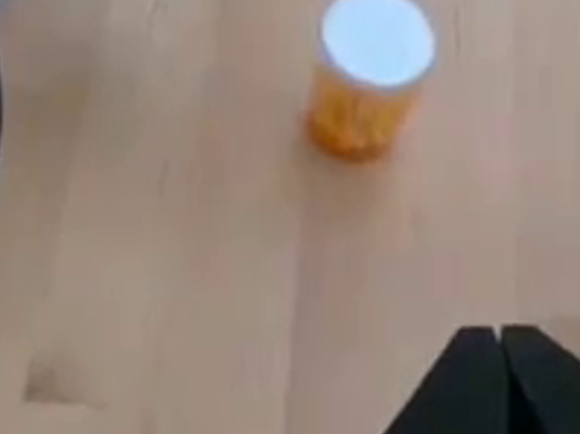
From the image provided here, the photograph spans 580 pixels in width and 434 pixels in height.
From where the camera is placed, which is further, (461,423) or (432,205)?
(432,205)

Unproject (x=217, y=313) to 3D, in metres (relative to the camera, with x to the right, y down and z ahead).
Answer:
(-0.027, 0.038, 0.378)

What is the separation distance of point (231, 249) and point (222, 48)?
0.322ft

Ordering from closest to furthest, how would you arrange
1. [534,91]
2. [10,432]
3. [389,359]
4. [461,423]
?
[461,423]
[10,432]
[389,359]
[534,91]

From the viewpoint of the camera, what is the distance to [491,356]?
3.80 inches

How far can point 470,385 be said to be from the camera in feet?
0.287

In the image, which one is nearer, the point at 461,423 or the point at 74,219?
the point at 461,423

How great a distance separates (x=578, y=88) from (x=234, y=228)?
18.1 centimetres

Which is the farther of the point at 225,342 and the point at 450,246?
the point at 450,246

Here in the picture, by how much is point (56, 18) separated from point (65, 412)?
175mm

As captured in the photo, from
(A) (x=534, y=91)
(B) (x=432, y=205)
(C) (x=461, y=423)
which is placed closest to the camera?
(C) (x=461, y=423)

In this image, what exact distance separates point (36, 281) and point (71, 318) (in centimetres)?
2.1

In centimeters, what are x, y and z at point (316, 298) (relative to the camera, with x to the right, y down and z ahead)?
(1.2, 3.3, 38.5)

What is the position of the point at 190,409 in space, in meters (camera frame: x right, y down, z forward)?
(-0.036, 0.072, 0.362)

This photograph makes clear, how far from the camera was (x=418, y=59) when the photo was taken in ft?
1.182

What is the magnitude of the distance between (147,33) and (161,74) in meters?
0.022

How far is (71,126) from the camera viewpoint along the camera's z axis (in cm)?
40.8

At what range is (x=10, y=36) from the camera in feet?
1.393

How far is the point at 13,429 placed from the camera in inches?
13.90

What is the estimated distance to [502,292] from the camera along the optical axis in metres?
0.393

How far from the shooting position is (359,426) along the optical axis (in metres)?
0.364

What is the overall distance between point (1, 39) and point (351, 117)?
157 mm

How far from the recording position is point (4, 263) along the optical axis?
1.247 ft
